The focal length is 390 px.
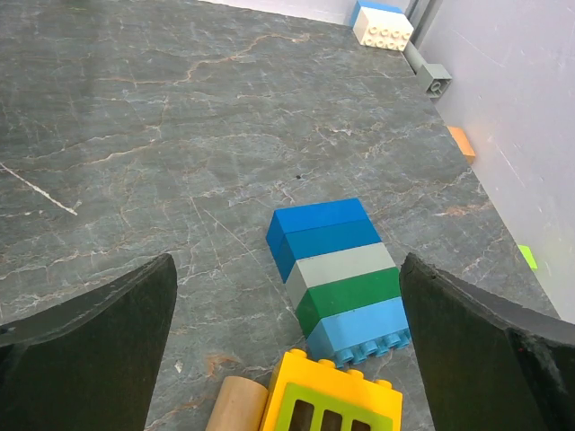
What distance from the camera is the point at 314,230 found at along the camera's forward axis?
0.821 feet

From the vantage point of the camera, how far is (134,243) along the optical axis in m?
0.249

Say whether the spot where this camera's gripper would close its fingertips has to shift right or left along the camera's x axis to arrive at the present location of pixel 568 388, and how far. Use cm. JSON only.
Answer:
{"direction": "right", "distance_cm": 4.3}

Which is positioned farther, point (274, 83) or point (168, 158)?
point (274, 83)

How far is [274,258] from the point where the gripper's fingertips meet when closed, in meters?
0.115

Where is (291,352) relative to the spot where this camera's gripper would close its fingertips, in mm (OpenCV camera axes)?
(2, 53, 49)

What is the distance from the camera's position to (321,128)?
0.368 metres

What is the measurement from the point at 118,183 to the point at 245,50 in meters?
0.230

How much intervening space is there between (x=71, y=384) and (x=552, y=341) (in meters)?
0.091

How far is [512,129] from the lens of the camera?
1.288 feet

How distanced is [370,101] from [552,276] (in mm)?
244

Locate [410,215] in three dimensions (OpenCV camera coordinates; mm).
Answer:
(103, 0, 323)

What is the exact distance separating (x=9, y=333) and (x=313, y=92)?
0.371 meters

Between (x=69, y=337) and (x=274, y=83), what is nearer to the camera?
(x=69, y=337)

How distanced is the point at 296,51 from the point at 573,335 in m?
0.436

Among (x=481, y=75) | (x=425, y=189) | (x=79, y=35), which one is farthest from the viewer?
(x=481, y=75)

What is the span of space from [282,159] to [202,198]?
0.267ft

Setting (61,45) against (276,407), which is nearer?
(276,407)

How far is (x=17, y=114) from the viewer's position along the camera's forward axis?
29.4cm

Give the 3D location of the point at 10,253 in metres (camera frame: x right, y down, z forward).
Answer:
(-0.162, 0.022, 0.226)

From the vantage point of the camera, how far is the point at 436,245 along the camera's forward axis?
12.17 inches

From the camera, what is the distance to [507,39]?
1.320 ft

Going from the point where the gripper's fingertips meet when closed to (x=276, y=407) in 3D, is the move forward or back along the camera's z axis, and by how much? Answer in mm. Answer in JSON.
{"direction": "forward", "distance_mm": 27}

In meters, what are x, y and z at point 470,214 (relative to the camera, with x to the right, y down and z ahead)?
(0.162, -0.001, 0.342)

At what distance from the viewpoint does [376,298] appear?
228mm

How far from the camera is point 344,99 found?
409 mm

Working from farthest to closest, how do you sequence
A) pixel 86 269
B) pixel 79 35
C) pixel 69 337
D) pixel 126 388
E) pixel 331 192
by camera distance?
pixel 79 35 → pixel 331 192 → pixel 86 269 → pixel 126 388 → pixel 69 337
